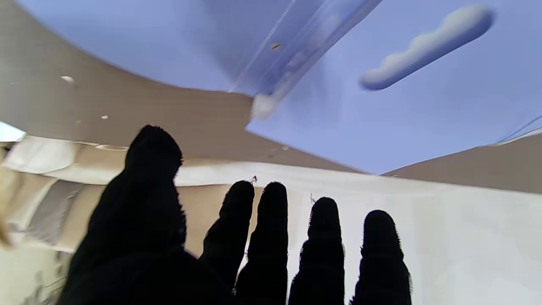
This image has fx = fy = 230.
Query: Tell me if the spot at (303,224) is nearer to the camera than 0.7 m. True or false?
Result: true
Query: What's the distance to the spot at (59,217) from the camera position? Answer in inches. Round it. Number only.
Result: 28
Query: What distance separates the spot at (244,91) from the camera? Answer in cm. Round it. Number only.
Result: 28
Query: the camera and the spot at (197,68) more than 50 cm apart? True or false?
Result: false
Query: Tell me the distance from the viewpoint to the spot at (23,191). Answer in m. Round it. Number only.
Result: 0.83
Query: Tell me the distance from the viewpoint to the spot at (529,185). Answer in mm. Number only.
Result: 355
